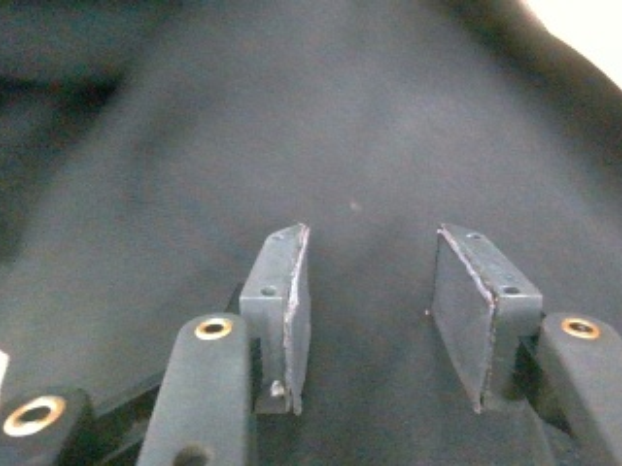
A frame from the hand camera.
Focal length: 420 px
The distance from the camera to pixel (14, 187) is 13cm.
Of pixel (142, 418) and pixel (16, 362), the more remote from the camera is pixel (16, 362).
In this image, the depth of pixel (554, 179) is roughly 15cm.
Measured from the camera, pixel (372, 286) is 12cm away.
